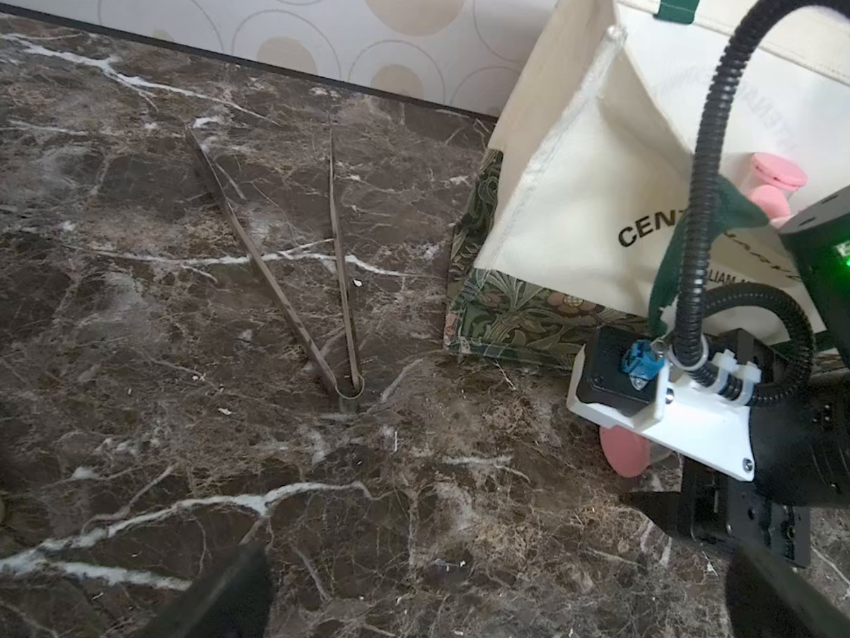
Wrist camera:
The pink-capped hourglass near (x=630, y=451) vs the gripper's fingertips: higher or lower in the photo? In the photo, the pink-capped hourglass near (x=630, y=451) appears higher than the gripper's fingertips.
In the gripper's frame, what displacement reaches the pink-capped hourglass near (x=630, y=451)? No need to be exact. Using the gripper's own axes, the move from the fingertips to the pink-capped hourglass near (x=630, y=451) is 9 cm right, 14 cm down and 18 cm forward.
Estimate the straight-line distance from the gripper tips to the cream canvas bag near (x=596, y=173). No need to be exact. The separation between the fingertips and the cream canvas bag near (x=596, y=173) measures 19 cm.
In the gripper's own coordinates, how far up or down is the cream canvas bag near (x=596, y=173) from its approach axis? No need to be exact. The up/down offset of the cream canvas bag near (x=596, y=173) from the tool axis, in the gripper frame, is 3 cm up.
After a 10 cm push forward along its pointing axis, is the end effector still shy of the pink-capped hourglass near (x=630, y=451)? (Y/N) Y.
